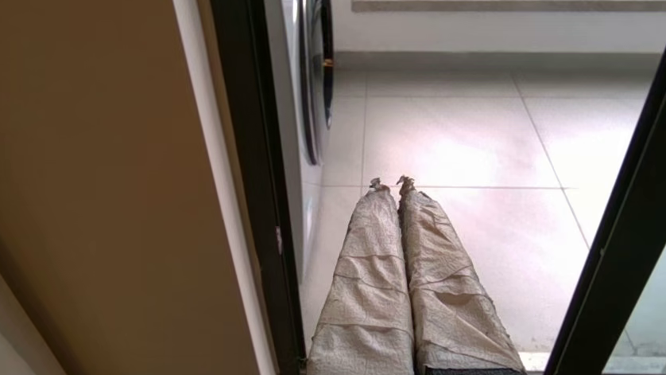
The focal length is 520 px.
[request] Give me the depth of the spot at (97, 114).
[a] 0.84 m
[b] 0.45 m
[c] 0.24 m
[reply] b
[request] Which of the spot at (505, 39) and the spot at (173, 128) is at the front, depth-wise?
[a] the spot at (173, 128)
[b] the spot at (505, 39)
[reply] a
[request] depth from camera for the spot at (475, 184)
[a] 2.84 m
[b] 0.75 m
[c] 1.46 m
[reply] c
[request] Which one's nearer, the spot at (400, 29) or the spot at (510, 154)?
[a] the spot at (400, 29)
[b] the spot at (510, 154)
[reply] b
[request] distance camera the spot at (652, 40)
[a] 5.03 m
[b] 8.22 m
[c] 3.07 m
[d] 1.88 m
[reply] d
